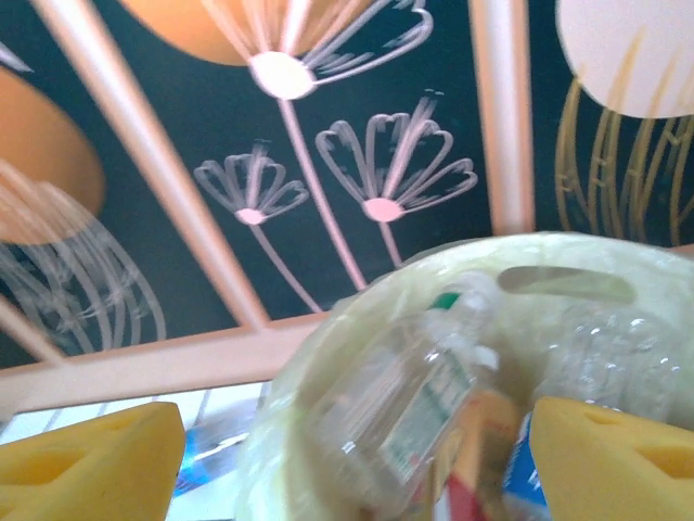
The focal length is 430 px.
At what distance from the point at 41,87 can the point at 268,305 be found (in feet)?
1.105

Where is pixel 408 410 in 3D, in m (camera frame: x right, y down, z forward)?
(0.034, 0.081, 0.237)

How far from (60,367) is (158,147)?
0.461m

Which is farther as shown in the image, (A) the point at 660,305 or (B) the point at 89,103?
(B) the point at 89,103

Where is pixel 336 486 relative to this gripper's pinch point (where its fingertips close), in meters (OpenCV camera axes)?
(-0.007, 0.081, 0.129)

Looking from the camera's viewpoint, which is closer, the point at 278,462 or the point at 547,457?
the point at 547,457

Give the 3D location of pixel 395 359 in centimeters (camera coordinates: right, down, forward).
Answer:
(2.9, 5.7, 25.8)

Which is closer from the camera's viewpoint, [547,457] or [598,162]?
[547,457]

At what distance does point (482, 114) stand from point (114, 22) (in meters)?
0.338

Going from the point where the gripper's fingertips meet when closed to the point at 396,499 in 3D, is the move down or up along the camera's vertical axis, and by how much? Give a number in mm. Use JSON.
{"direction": "down", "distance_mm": 89}

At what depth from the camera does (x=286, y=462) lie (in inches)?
8.41

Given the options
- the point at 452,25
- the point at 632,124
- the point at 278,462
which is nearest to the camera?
the point at 278,462

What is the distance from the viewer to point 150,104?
411 mm

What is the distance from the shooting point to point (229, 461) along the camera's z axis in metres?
0.571

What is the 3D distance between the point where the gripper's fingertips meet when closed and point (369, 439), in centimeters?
15.0

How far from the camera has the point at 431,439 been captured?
23.4 cm

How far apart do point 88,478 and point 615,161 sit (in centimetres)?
49.6

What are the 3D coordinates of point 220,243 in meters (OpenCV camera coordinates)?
(-0.151, -0.026, 0.512)

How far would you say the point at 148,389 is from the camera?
706mm

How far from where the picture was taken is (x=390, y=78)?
1.269 ft

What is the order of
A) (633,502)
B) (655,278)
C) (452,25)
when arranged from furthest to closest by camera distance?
(452,25)
(655,278)
(633,502)

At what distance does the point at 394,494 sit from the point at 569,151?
14.33 inches

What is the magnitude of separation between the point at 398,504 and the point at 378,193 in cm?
31.2

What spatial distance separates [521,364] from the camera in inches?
13.05

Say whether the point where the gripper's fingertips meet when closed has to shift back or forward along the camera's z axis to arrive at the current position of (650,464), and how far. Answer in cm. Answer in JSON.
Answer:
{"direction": "back", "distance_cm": 3.0}

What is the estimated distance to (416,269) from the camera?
30.8 cm

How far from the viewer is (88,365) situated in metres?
0.675
